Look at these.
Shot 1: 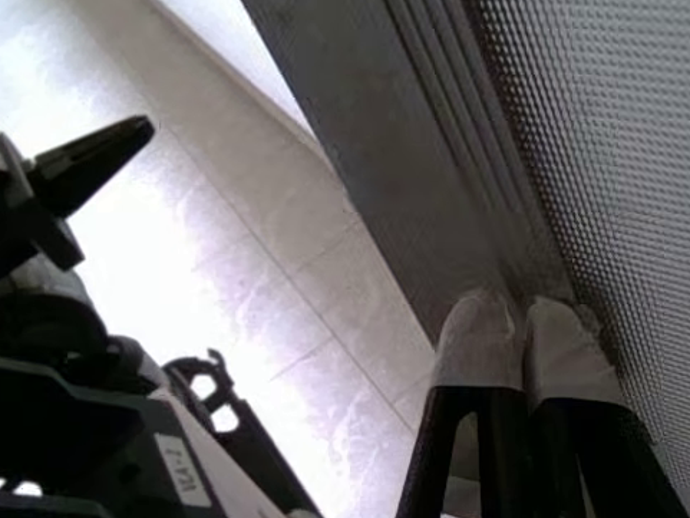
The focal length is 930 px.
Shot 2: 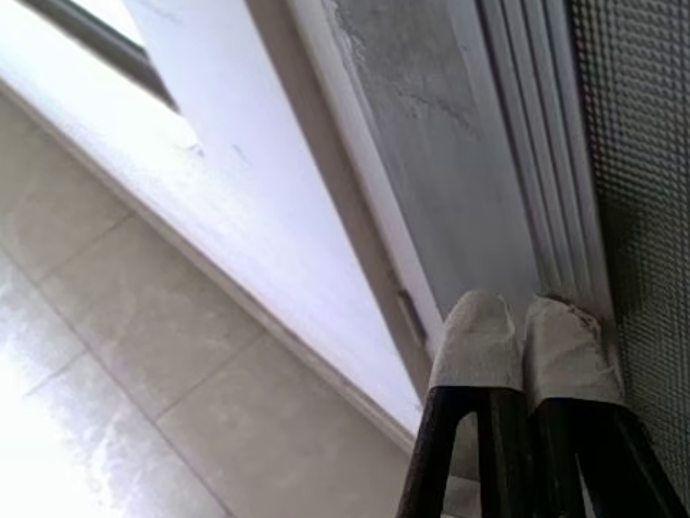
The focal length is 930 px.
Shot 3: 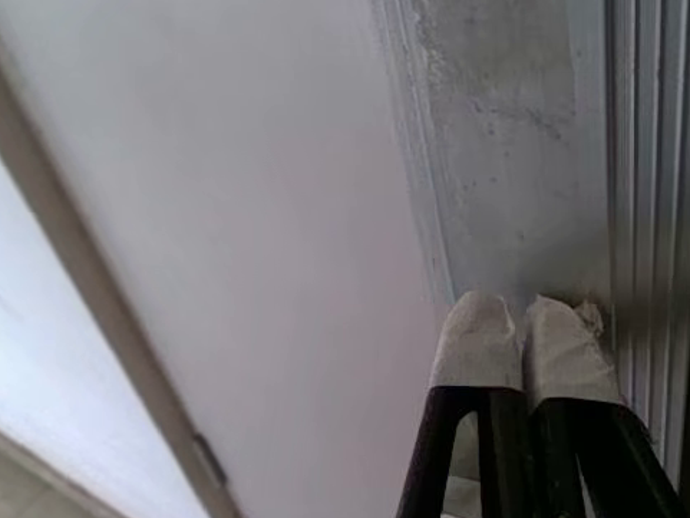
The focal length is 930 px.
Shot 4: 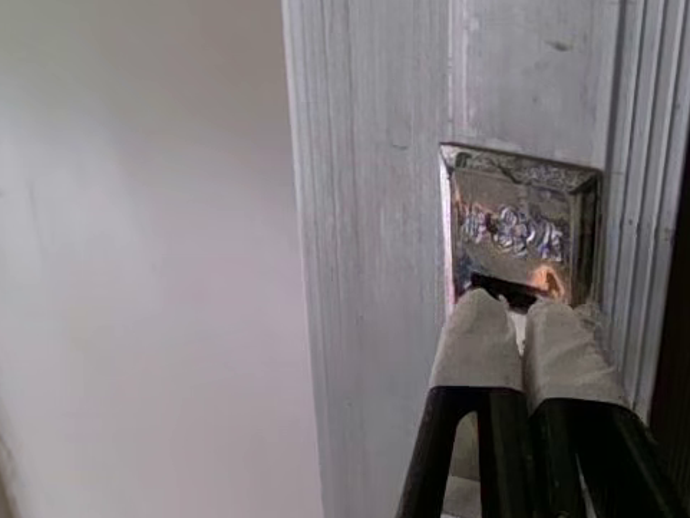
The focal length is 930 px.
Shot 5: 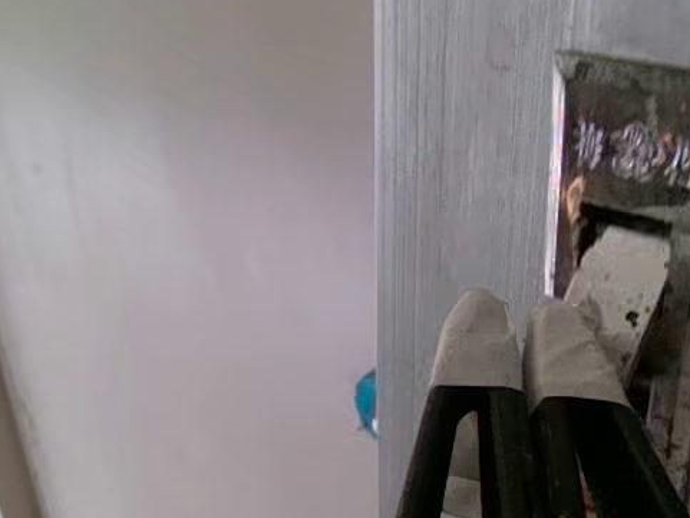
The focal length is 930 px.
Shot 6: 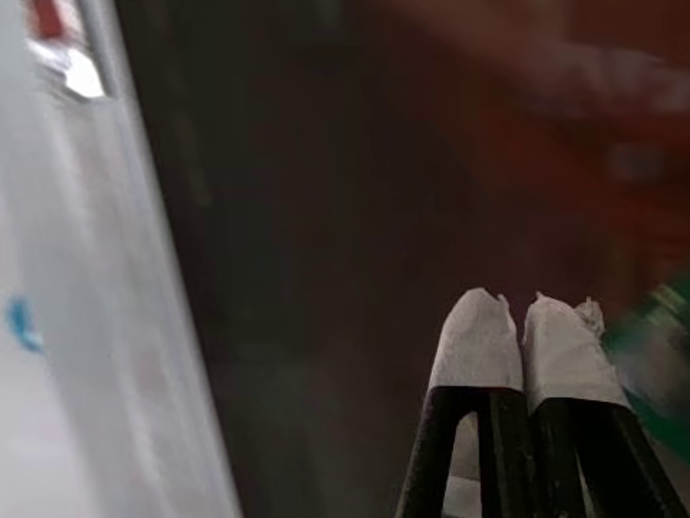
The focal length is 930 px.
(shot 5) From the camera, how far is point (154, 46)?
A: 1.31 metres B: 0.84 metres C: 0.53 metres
C
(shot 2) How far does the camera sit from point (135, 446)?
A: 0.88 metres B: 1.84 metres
B
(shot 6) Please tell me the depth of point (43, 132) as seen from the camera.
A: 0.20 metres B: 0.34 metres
B
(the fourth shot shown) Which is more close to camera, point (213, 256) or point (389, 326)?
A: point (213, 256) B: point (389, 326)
B
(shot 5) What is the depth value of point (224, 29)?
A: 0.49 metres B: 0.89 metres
A
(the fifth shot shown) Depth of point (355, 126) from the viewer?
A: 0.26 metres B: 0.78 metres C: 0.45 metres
C
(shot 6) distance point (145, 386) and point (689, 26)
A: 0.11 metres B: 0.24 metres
B
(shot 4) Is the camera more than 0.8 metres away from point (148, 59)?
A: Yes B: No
B
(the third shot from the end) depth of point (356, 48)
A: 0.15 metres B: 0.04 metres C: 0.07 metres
A
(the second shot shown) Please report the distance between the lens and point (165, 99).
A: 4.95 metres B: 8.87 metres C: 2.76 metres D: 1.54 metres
D
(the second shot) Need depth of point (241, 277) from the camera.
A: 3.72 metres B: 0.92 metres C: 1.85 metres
C
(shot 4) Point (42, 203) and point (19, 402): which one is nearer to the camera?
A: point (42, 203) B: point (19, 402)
A
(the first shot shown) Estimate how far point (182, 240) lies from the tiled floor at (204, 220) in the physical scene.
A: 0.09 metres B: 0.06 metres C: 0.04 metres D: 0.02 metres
A
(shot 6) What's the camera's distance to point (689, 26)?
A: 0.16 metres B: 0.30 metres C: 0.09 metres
B
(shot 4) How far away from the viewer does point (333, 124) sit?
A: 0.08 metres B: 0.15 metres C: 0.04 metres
B
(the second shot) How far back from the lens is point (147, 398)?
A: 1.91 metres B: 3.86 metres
A
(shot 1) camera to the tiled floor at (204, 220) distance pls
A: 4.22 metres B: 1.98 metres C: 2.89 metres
C
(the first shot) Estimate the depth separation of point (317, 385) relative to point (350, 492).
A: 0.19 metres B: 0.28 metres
B
